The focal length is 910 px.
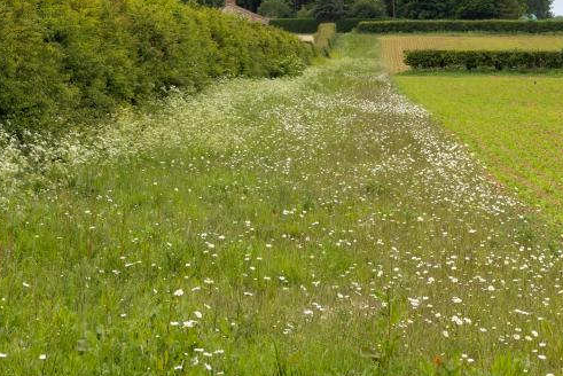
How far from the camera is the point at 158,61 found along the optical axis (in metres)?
29.1

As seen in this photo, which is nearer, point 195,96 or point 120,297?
point 120,297

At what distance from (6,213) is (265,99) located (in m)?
21.5

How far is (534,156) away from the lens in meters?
23.1

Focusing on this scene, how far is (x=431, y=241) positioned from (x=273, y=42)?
48.9 m

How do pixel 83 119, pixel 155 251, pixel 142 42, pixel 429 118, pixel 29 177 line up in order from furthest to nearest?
pixel 429 118, pixel 142 42, pixel 83 119, pixel 29 177, pixel 155 251

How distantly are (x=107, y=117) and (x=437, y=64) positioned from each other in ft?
166

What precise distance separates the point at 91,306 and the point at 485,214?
756cm

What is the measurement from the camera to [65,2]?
22022 mm

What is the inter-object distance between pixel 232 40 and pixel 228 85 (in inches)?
350

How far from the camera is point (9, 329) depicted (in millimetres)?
7400

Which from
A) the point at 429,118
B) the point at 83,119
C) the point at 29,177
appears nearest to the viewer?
the point at 29,177

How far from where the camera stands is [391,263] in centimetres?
1011

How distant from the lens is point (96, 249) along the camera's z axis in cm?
1000

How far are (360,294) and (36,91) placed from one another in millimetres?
11492

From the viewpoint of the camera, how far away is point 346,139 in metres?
22.5

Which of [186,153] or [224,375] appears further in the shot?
[186,153]

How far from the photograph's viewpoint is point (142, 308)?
25.6 ft

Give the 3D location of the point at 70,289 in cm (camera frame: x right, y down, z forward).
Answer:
(-188, 90, 856)

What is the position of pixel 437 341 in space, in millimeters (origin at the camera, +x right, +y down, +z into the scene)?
(1279, 1252, 7414)

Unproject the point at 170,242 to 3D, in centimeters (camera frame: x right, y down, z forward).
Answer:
(-120, 59, 1021)

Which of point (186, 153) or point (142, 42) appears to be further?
point (142, 42)

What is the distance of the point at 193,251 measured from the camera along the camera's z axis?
10.1 meters
